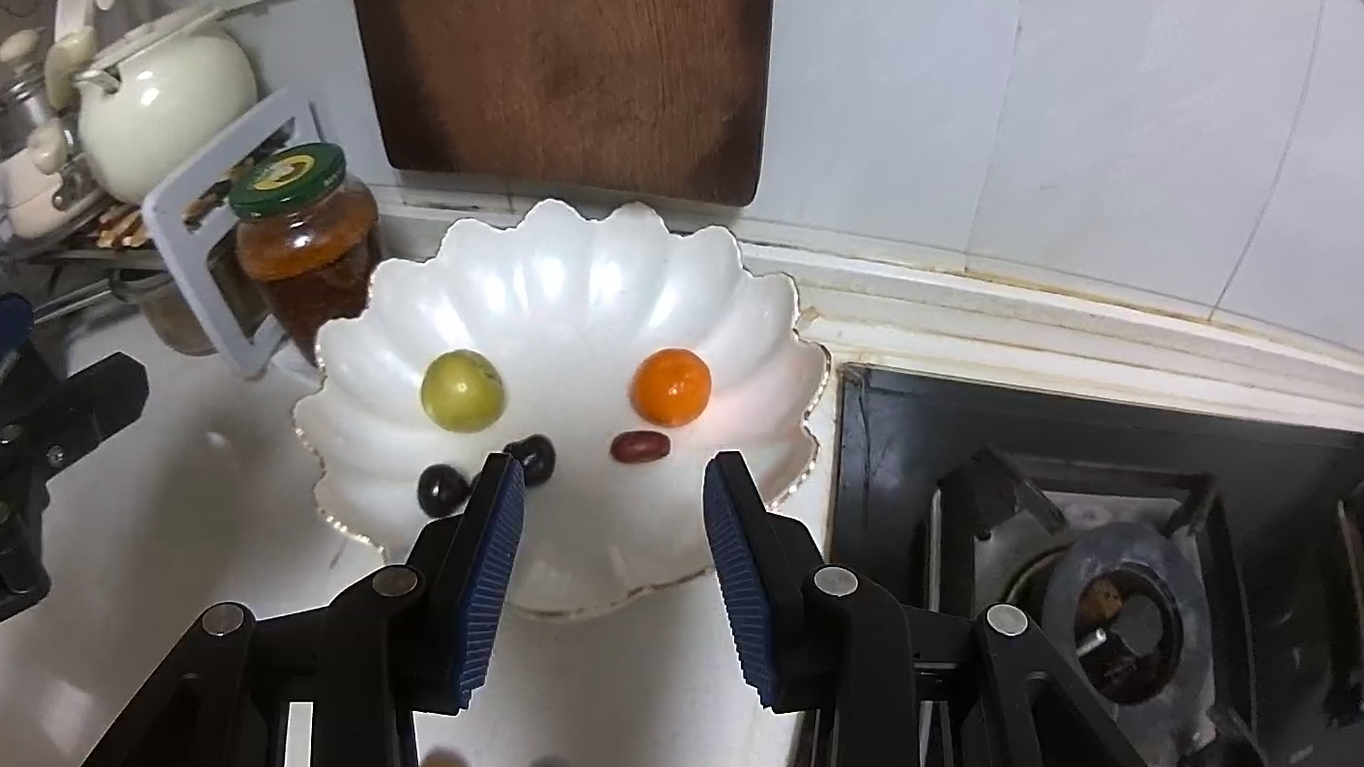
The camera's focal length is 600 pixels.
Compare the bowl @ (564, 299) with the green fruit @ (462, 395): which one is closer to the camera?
The green fruit
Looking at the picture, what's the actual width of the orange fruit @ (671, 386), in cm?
4.5 cm
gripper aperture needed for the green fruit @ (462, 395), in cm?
4.8 cm
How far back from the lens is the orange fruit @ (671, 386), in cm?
32.0 cm
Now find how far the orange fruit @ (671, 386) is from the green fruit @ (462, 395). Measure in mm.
114 mm
